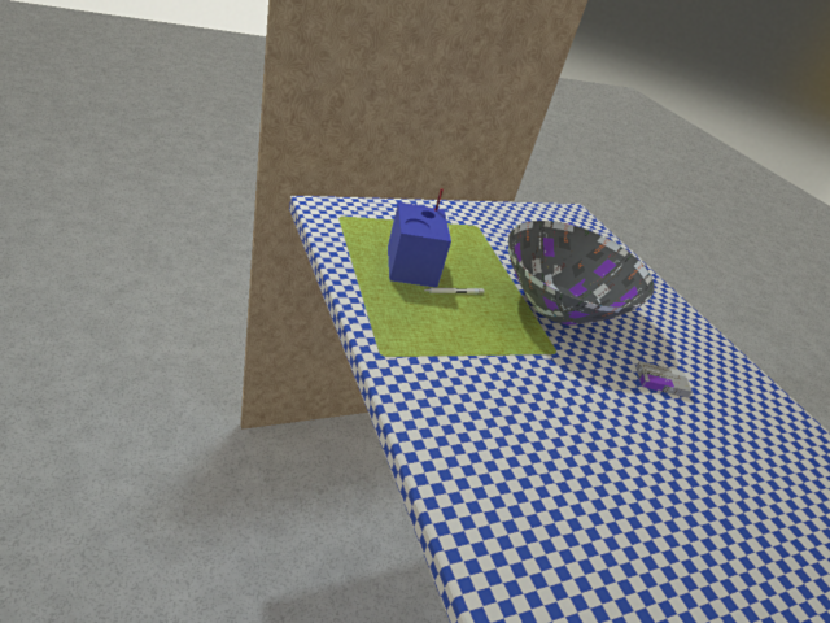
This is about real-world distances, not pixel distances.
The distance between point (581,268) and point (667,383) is 9 inches.
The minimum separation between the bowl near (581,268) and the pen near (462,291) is 2 inches.
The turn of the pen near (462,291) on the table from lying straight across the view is 16 deg.
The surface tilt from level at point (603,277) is 51 deg.
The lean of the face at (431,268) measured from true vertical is 0 deg.
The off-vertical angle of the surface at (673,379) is 89 deg.
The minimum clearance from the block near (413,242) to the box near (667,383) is 12 inches.
